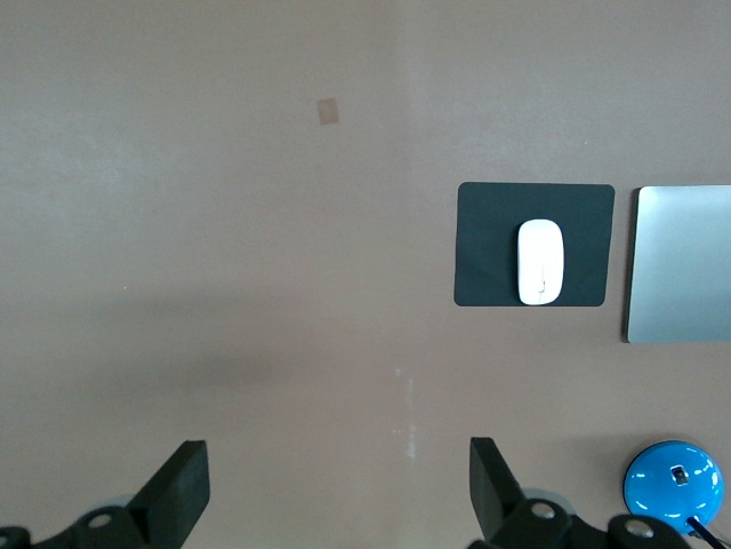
Depth of the surface at x=33, y=412 from the viewer? (Unit: millimeters) Tell me briefly.

From the viewpoint of this photo, the surface at x=33, y=412 is 600 mm away.

From this vantage point, how far off is the surface at x=273, y=140? (Unit: millimeters) Tell me briefly.

The depth of the surface at x=273, y=140 is 550 mm.

camera to the surface at x=404, y=233 distance pls
(Unit: millimeters) Tell me briefly.

The surface at x=404, y=233 sits 576 mm from the camera.

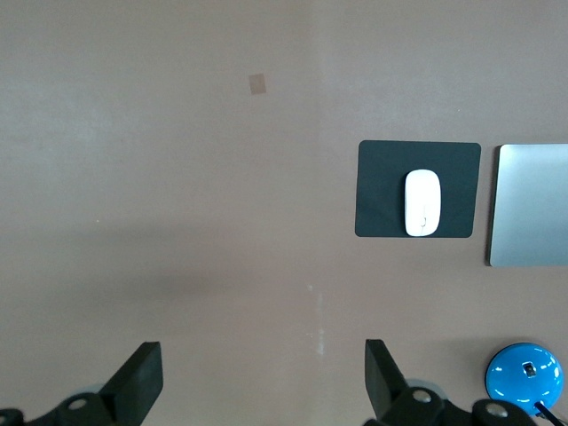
Depth of the surface at x=200, y=245 from the viewer? (Unit: millimeters) Tell me briefly.

From the viewpoint of this photo, the surface at x=200, y=245 is 585 mm away.

From this vantage point, how far off is the surface at x=272, y=114? (Unit: millimeters) Tell me briefly.

The depth of the surface at x=272, y=114 is 552 mm.

camera to the surface at x=322, y=184 distance pls
(Unit: millimeters) Tell me briefly.

The surface at x=322, y=184 sits 574 mm from the camera.

